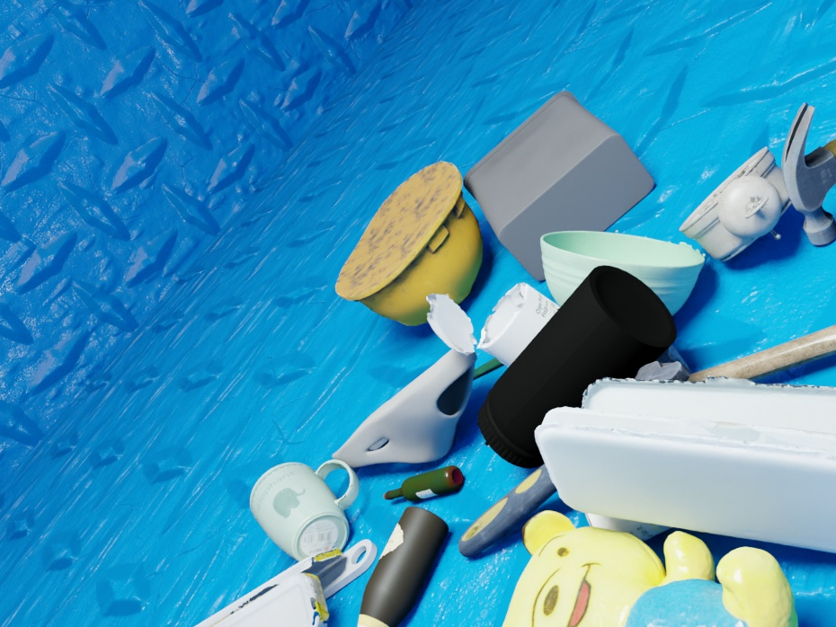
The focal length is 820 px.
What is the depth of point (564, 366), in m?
0.660
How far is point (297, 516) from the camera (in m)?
0.852
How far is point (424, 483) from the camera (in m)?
0.822
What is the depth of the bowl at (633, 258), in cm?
76.6
